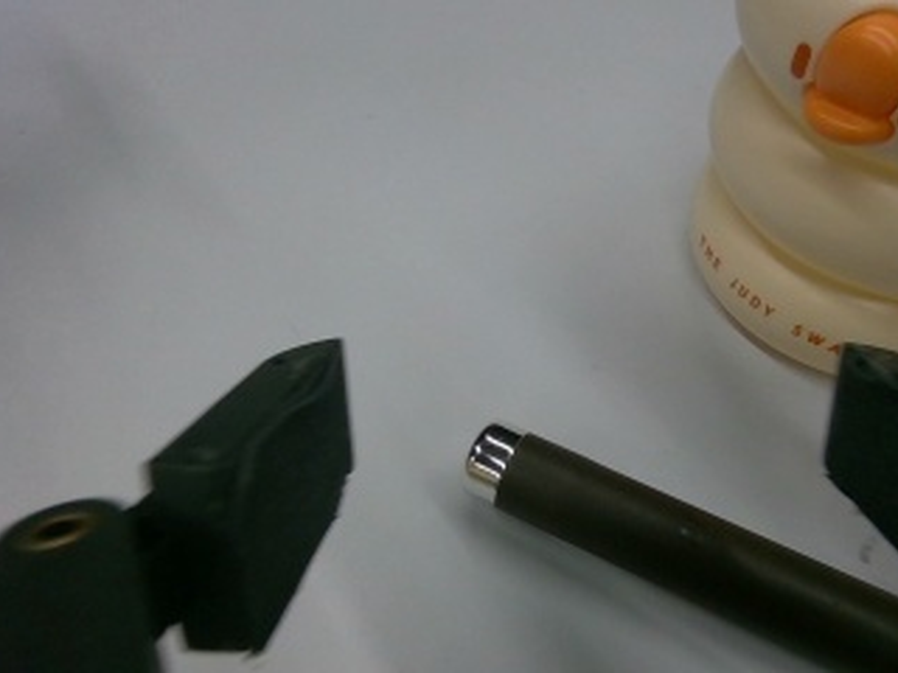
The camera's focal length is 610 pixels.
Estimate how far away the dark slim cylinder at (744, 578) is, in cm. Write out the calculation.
Real span ~ 1.8 cm
Endpoints: (727, 617), (762, 538)
Apparent span = sqrt((762 - 727)**2 + (617 - 538)**2) = 86 px
Depth = focal length * real span / apparent span = 610 * 1.8 / 86 = 12.8 cm
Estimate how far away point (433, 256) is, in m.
0.203
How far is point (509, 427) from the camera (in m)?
0.142
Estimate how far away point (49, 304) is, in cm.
19.7
